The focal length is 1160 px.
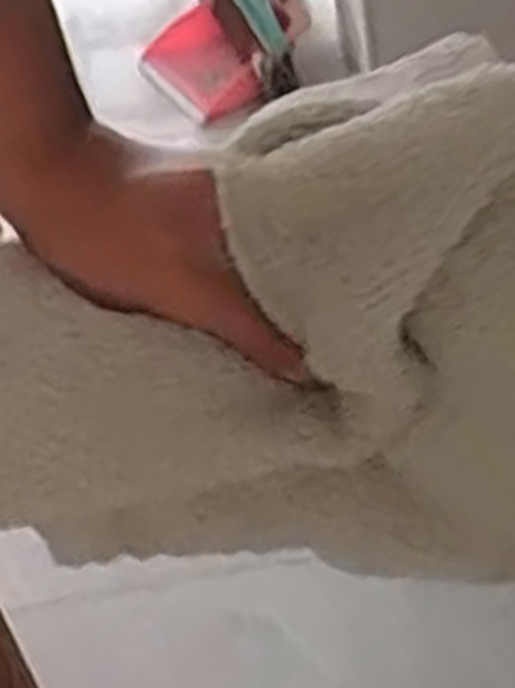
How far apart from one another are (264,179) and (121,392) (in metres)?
0.07

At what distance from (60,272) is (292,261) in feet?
0.29

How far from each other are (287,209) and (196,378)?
2.47 inches

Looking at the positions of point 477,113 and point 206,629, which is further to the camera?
point 206,629

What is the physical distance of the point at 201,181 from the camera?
35.6 cm

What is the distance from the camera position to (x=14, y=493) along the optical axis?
32.6cm

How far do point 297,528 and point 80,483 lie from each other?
0.07 m

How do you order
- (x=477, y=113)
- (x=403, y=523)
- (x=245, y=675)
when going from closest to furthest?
(x=477, y=113)
(x=403, y=523)
(x=245, y=675)

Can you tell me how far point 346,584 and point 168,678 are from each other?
195 millimetres

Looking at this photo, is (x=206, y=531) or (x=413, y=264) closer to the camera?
(x=413, y=264)

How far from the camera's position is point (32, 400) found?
332 millimetres

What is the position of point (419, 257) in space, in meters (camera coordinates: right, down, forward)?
(0.039, -0.021, 0.279)

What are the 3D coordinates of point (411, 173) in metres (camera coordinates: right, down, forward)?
(0.038, -0.042, 0.279)

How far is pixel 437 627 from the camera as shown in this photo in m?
1.07

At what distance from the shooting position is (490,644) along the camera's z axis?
103.8 centimetres

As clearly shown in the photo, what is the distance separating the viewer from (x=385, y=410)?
31.0 centimetres

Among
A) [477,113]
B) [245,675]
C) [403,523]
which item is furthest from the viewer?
[245,675]

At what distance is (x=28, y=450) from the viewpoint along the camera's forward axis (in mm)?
327

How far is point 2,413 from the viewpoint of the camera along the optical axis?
334 mm

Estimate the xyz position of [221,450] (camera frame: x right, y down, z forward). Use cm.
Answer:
(-1.0, 2.8, 32.7)

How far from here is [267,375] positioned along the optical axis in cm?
34.2
